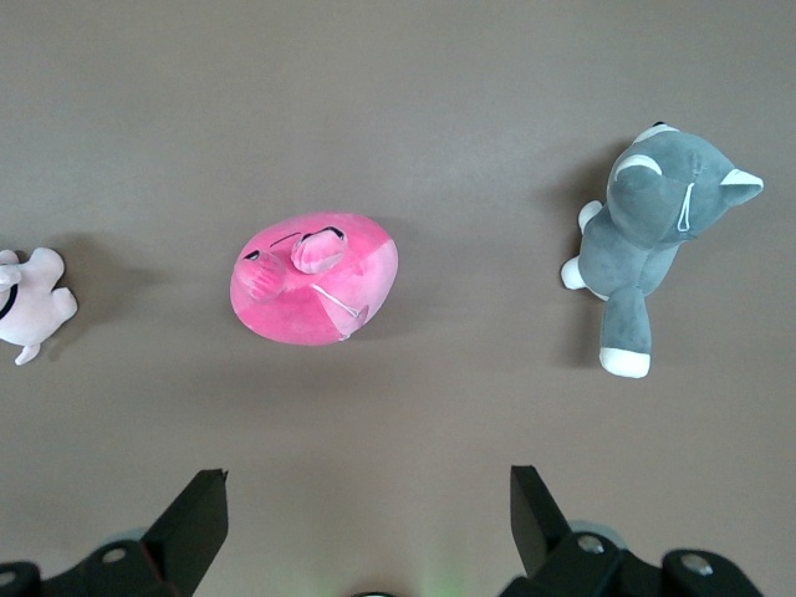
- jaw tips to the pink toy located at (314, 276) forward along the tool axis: 0.31 metres
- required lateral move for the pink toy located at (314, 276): left
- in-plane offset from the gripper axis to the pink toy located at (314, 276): left by 0.07 metres, up by 0.05 metres
